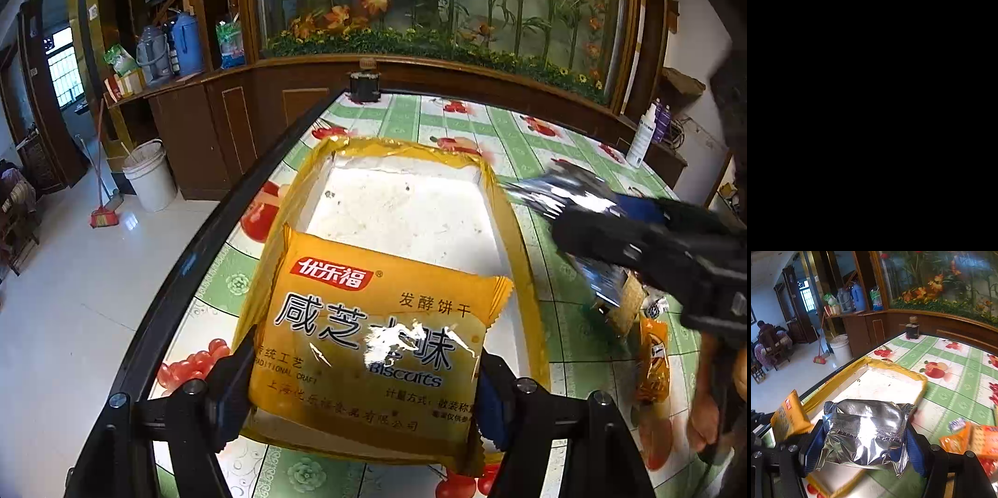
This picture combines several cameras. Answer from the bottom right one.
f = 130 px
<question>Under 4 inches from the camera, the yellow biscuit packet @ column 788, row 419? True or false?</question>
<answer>False</answer>
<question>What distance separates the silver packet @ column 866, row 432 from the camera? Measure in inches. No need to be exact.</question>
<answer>Roughly 4 inches</answer>
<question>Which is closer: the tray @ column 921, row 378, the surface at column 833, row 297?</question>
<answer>The tray @ column 921, row 378</answer>
